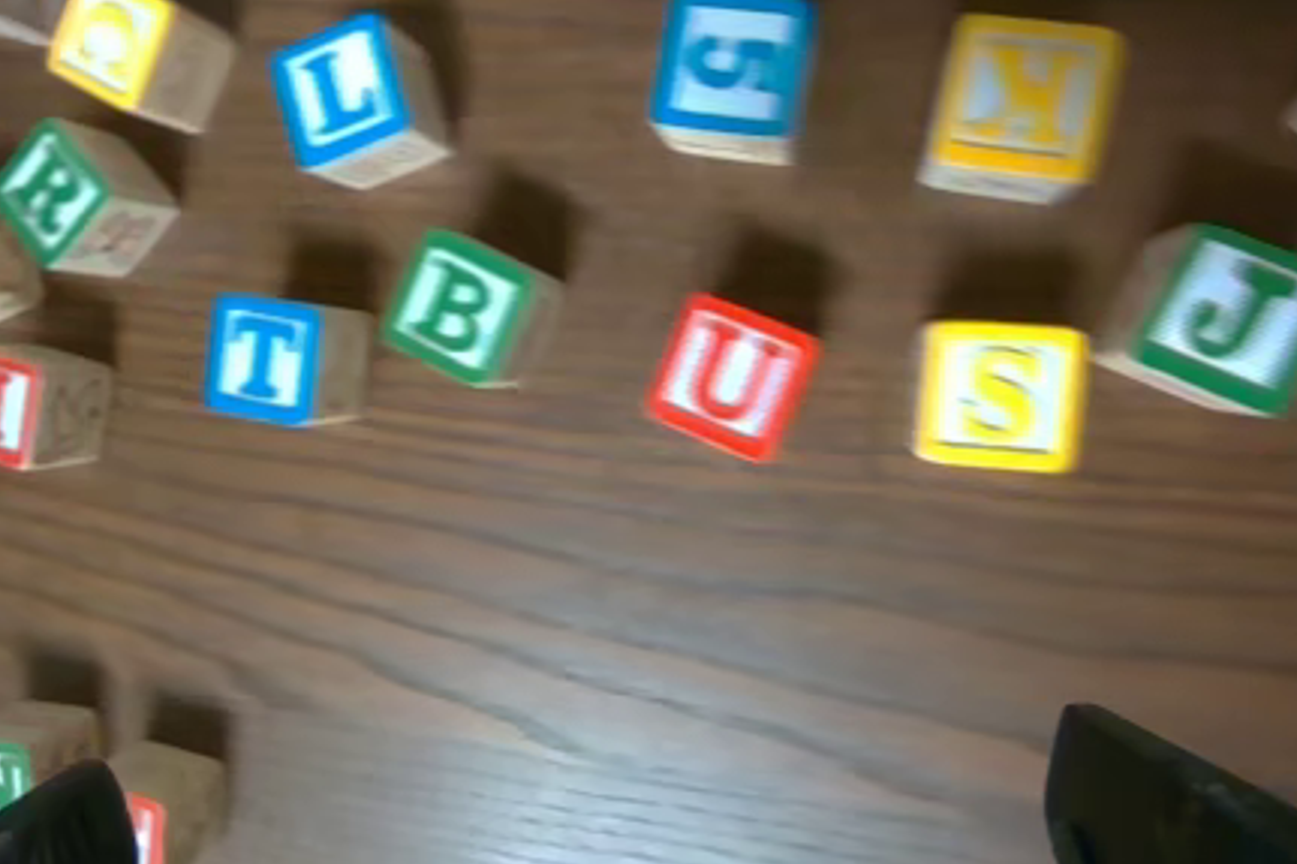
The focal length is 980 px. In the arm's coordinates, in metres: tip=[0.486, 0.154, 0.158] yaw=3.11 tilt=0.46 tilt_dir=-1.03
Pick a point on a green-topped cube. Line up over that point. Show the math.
Green-topped cube: at (1232, 302)
Where the gripper would land: (724, 572)
Offset right in the picture ≈ 0.102 m
Offset up in the picture ≈ 0.062 m
Picture right, in the arm's axes = (cos(yaw), sin(yaw)) = (cos(3.11), sin(3.11)) = (-1.000, 0.032)
Picture up, in the arm's axes = (-sin(yaw), cos(yaw)) = (-0.032, -1.000)
Move = offset right × picture right + offset up × picture up = 0.102 × (-1.000, 0.032) + 0.062 × (-0.032, -1.000) = (-0.104, -0.059) m
Target = tip + move = (0.486, 0.154) + (-0.104, -0.059) = (0.382, 0.095) m
Length of the move = √((-0.104)² + (-0.059)²) = 0.120 m
Already lined up (within 0.02 m)? 0.120 ≥ 0.02, so no
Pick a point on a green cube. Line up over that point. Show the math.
Green cube: at (476, 305)
Where the gripper would land: (724, 572)
Offset right in the picture ≈ -0.055 m
Offset up in the picture ≈ 0.066 m
Picture right, in the arm's axes = (cos(yaw), sin(yaw)) = (cos(3.11), sin(3.11)) = (-1.000, 0.032)
Picture up, in the arm's axes = (-sin(yaw), cos(yaw)) = (-0.032, -1.000)
Move = offset right × picture right + offset up × picture up = -0.055 × (-1.000, 0.032) + 0.066 × (-0.032, -1.000) = (0.053, -0.068) m
Target = tip + move = (0.486, 0.154) + (0.053, -0.068) = (0.539, 0.086) m
Length of the move = √(0.053² + (-0.068)²) = 0.086 m
Already lined up (within 0.02 m)? 0.086 ≥ 0.02, so no
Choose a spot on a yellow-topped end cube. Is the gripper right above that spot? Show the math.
Yellow-topped end cube: at (1003, 371)
Where the gripper would land: (724, 572)
Offset right in the picture ≈ 0.060 m
Offset up in the picture ≈ 0.050 m
Picture right, in the arm's axes = (cos(yaw), sin(yaw)) = (cos(3.11), sin(3.11)) = (-1.000, 0.032)
Picture up, in the arm's axes = (-sin(yaw), cos(yaw)) = (-0.032, -1.000)
Move = offset right × picture right + offset up × picture up = 0.060 × (-1.000, 0.032) + 0.050 × (-0.032, -1.000) = (-0.062, -0.048) m
Target = tip + move = (0.486, 0.154) + (-0.062, -0.048) = (0.424, 0.106) m
Length of the move = √((-0.062)² + (-0.048)²) = 0.078 m
Lined up (within 0.02 m)? 0.078 ≥ 0.02, so no
